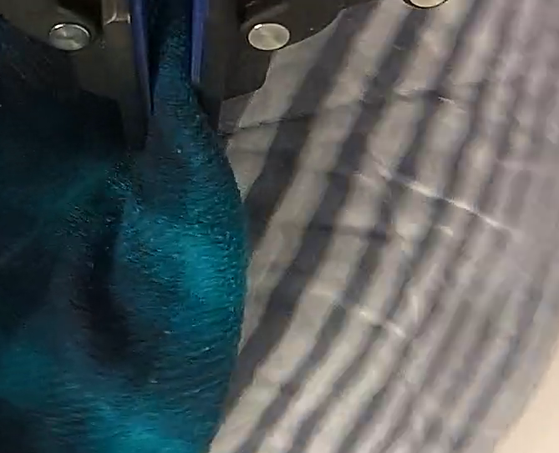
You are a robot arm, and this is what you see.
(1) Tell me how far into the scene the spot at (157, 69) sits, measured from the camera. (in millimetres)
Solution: The camera sees the spot at (157, 69) at a depth of 98 millimetres.
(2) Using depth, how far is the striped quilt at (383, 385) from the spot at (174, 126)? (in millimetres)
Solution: Taking depth into account, the striped quilt at (383, 385) and the spot at (174, 126) are 161 millimetres apart.
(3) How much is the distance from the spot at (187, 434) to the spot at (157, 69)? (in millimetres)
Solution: The distance of the spot at (187, 434) from the spot at (157, 69) is about 84 millimetres.
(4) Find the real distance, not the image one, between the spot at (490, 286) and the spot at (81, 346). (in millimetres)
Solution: The direct distance between the spot at (490, 286) and the spot at (81, 346) works out to 204 millimetres.
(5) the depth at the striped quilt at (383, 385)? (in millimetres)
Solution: From the lens, the striped quilt at (383, 385) is about 217 millimetres away.
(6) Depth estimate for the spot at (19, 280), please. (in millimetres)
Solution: In camera coordinates, the spot at (19, 280) has a depth of 115 millimetres.
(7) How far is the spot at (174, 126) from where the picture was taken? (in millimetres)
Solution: The spot at (174, 126) appears at a camera distance of 102 millimetres.
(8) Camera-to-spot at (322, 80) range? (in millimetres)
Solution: The camera's distance to the spot at (322, 80) comes out to 184 millimetres.
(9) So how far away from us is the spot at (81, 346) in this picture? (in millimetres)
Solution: The z-distance from the camera to the spot at (81, 346) is 115 millimetres.
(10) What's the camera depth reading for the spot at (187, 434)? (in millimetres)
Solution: From the viewpoint of this photo, the spot at (187, 434) is 116 millimetres away.
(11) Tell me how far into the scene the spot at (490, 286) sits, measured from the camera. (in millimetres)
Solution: The spot at (490, 286) appears at a camera distance of 246 millimetres.
